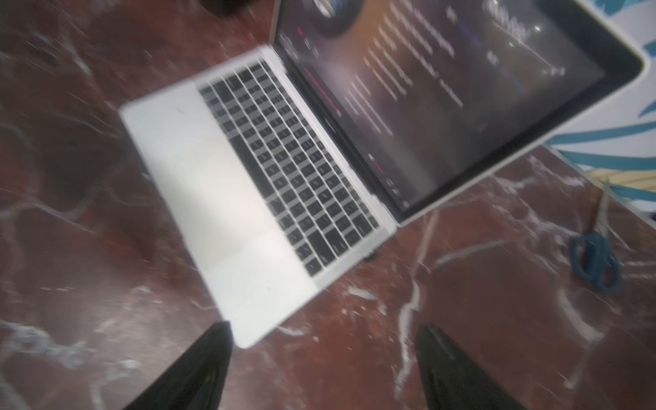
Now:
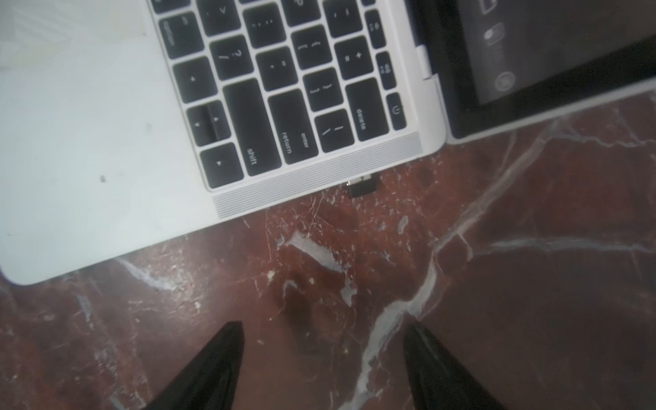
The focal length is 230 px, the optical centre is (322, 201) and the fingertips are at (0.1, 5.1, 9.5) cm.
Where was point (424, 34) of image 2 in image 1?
[372, 189]
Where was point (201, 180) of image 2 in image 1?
[306, 275]
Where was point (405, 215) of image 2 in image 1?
[393, 262]
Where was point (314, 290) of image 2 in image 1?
[366, 312]
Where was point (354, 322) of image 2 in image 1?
[389, 322]
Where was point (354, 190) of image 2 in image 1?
[367, 258]
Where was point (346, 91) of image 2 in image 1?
[352, 221]
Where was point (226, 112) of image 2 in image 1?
[309, 245]
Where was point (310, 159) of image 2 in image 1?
[347, 252]
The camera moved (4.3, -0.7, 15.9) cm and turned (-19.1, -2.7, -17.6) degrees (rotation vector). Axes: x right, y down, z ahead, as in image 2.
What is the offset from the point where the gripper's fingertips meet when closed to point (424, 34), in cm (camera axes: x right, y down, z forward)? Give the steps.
In image 1: (372, 189)
Lens distortion: small, but non-square pixels can throw off triangulation
Depth by eye ≈ 11.4 cm
Right of the camera ≈ 5.1 cm
Down from the camera ≈ -7.7 cm
Offset = (right, down, depth) - fingertips = (5.1, -7.7, 11.4) - (0.1, 5.1, 9.5) = (5.0, -12.8, 1.9) cm
Between the fingers? no
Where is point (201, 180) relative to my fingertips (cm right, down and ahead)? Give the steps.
In image 1: (306, 275)
Lens distortion: small
Corrected for the turn = (306, 275) rotated by (19.1, 2.7, 17.6) degrees = (308, 191)
Disparity in x = 308 - 201 = 107 px
Pixels from centre = 308 - 322 = -14 px
Depth = (focal length * move right - pixels from centre * move ahead) / disparity = (230 * 4.3 - (-14) * 15.9) / 107 = (989 - (-222.6)) / 107 = 1211.6 / 107 = 11.3 cm
Right of the camera = (x - centre x) * depth / focal length = (201 - 322) * 11.3 / 230 = -5.9 cm
Down from the camera = (y - centre y) * depth / focal length = (180 - 201) * 11.3 / 230 = -1.0 cm
Offset = (right, down, depth) - fingertips = (-5.9, -1.0, 11.3) - (0.1, 5.1, 9.5) = (-6.0, -6.1, 1.8) cm
Between the fingers? no
